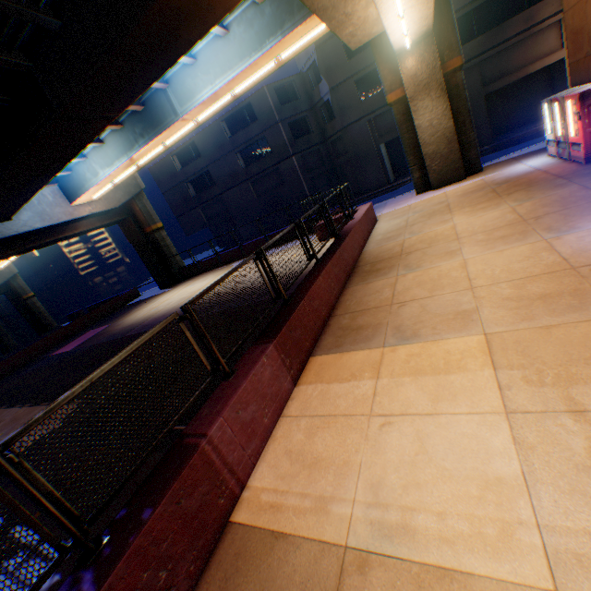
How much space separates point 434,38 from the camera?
12.5m

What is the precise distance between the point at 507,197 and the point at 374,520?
33.9 feet

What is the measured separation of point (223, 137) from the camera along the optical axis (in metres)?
29.0

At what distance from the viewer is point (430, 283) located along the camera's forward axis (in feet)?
21.2

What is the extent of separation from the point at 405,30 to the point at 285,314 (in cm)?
1166

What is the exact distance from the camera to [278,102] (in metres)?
26.3

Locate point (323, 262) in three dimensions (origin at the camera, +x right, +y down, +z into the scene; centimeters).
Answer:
(76, -88, 796)

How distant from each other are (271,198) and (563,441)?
98.7 ft

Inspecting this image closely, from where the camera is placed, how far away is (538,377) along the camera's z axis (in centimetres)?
341

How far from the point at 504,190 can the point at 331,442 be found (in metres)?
10.7

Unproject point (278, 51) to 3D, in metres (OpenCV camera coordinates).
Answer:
(-0.64, -9.21, 11.15)

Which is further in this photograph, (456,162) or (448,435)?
(456,162)

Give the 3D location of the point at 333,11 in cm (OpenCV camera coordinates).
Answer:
(108, -801, 834)

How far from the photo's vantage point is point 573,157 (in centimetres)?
955

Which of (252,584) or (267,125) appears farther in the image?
(267,125)

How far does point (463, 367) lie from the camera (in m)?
4.01

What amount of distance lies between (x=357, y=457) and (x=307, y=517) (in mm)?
826

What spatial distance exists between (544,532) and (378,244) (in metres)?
9.31

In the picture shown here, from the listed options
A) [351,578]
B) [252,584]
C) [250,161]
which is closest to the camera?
[351,578]

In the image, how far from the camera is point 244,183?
1201 inches

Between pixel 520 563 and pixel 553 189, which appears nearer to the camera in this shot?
pixel 520 563

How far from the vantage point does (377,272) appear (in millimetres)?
8328

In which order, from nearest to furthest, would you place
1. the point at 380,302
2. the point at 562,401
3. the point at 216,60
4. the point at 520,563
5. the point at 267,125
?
the point at 520,563, the point at 562,401, the point at 380,302, the point at 216,60, the point at 267,125
